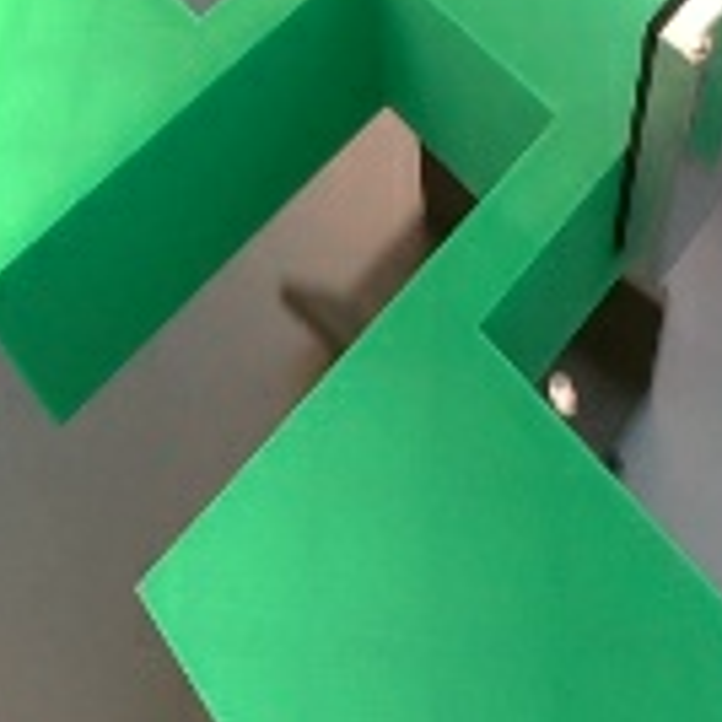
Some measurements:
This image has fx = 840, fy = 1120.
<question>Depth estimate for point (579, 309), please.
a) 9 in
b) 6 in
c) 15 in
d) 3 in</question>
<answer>b) 6 in</answer>
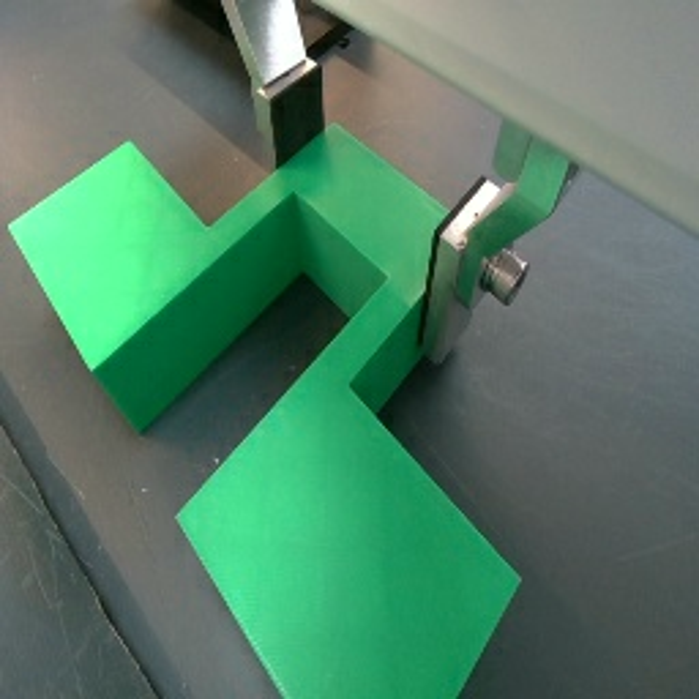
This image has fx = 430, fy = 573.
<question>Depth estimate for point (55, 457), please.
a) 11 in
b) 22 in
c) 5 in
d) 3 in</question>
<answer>c) 5 in</answer>
